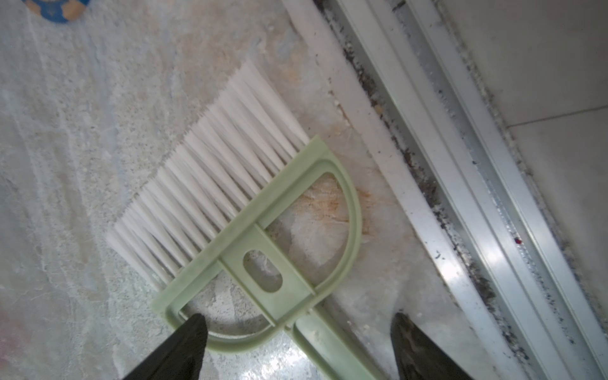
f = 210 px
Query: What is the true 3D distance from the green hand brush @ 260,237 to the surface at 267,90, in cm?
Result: around 5.9 cm
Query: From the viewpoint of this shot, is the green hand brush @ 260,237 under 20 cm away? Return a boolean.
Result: true
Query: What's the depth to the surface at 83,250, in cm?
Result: around 11.6 cm
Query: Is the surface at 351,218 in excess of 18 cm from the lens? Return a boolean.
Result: false
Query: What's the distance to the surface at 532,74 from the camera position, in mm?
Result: around 91 mm
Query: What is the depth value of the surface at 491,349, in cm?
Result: around 9.3 cm
